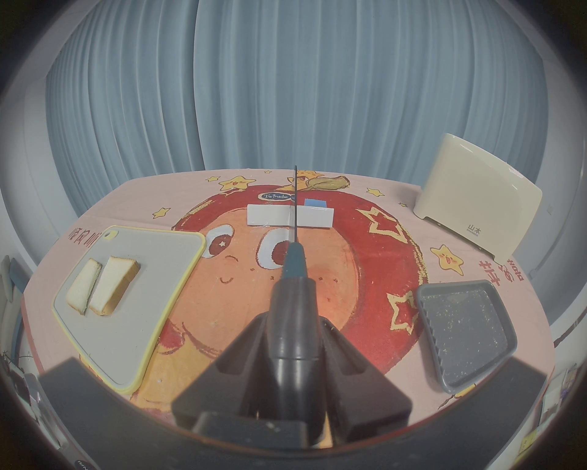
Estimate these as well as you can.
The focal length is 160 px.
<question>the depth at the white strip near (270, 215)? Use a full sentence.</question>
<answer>Looking through the camera, the white strip near (270, 215) is about 21.0 centimetres away.</answer>
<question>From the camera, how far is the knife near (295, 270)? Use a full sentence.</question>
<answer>Relative to the camera, the knife near (295, 270) sits at a depth of 7.9 centimetres.</answer>
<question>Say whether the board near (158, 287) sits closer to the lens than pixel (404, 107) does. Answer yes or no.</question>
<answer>Yes.</answer>
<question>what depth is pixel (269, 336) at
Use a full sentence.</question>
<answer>Along the camera's viewing axis, pixel (269, 336) is 6.3 centimetres out.</answer>
